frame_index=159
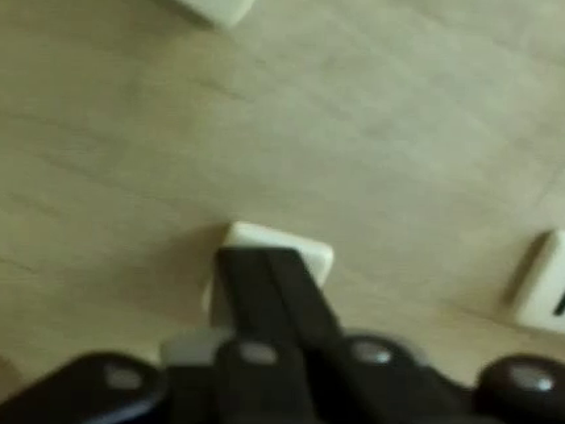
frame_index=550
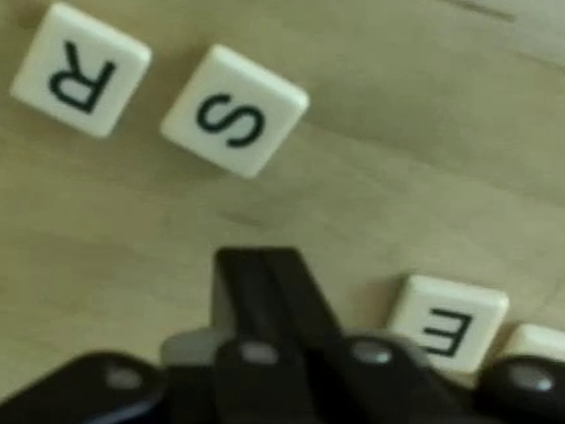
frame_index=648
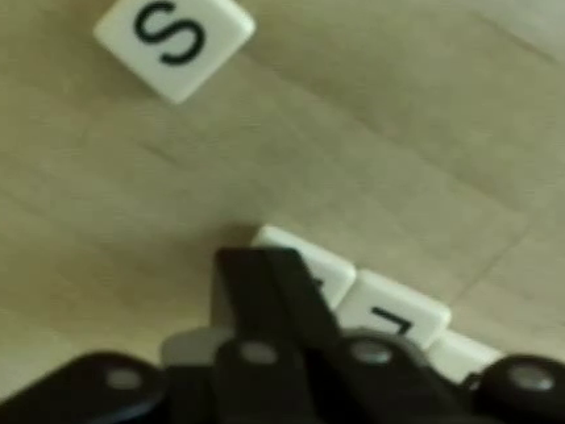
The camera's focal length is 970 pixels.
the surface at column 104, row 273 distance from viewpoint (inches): 7.1
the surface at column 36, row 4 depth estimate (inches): 6.0
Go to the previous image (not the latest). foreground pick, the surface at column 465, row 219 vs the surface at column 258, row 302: surface at column 258, row 302
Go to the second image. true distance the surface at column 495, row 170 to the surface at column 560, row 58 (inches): 0.9
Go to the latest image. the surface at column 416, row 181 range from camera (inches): 6.7
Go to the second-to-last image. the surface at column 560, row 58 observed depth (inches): 6.6
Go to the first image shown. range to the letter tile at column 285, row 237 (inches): 6.9
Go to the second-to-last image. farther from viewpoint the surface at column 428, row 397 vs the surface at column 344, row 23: surface at column 344, row 23
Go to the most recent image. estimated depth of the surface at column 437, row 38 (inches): 6.2
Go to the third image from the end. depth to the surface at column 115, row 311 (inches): 7.1
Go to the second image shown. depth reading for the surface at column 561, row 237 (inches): 7.4
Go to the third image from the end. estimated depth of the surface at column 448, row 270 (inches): 7.2
